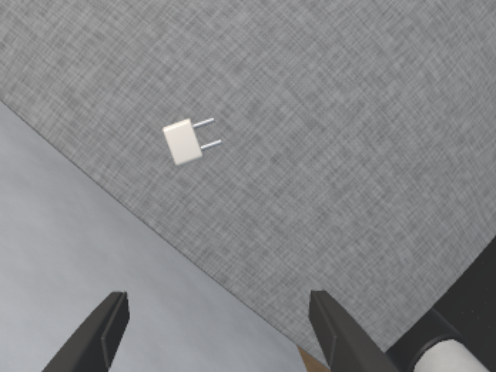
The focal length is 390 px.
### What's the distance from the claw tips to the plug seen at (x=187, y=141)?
Approximately 191 millimetres.

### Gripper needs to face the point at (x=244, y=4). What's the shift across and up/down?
Needs 22 millimetres to the right and 162 millimetres up to point at the point at (x=244, y=4).

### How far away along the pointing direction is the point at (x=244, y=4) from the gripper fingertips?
200 millimetres from the fingertips.

